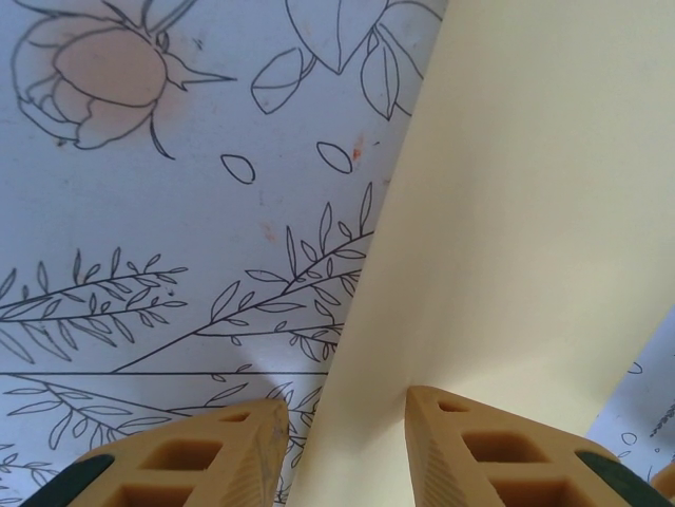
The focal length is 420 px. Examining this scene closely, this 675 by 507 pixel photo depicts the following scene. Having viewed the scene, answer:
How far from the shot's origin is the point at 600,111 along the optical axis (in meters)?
0.077

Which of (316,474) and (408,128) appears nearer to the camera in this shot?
(408,128)

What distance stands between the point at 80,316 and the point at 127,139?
0.031 meters

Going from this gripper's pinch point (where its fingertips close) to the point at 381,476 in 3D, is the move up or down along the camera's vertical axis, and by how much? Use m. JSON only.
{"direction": "down", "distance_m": 0.024}

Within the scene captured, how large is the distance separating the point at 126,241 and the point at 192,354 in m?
0.025

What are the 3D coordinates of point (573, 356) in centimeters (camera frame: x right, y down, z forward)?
(6.3, 2.7, 10.8)

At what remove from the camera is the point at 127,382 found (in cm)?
7.7

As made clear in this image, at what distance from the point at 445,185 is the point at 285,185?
0.029 metres

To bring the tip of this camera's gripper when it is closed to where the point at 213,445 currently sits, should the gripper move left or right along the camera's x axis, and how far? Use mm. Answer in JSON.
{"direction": "left", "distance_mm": 22}

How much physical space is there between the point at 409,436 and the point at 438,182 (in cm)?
5.4

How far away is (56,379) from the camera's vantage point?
0.074 m

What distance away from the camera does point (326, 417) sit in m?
0.094

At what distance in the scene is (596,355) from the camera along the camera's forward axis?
0.111 metres

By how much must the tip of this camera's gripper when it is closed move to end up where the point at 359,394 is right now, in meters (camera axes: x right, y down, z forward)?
(0.004, -0.003, 0.000)

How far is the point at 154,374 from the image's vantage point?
78 millimetres

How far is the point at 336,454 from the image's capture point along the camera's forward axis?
10.1 cm

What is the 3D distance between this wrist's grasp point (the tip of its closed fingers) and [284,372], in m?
0.017

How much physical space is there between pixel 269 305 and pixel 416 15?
2.13 inches

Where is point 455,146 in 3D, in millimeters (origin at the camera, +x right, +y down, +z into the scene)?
(21, -19, 72)

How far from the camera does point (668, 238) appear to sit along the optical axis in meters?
0.098

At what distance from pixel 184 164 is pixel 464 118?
4.7 cm

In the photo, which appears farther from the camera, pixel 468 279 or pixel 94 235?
pixel 468 279

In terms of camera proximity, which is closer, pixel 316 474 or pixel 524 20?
pixel 524 20

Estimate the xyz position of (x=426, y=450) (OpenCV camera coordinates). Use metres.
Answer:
(0.017, 0.035, 0.074)

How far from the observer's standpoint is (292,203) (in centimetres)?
7.0
